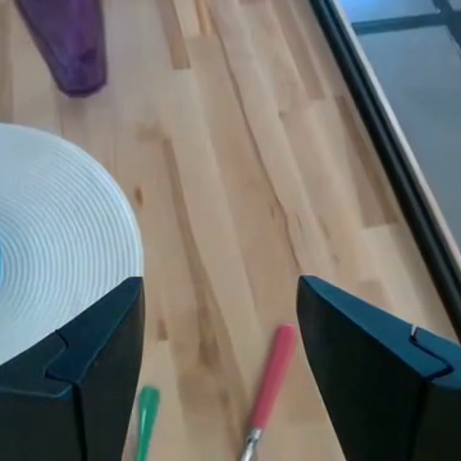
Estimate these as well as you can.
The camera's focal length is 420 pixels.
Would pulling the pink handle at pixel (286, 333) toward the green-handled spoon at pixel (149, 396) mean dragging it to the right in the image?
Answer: No
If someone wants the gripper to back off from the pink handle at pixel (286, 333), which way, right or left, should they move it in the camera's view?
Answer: Left
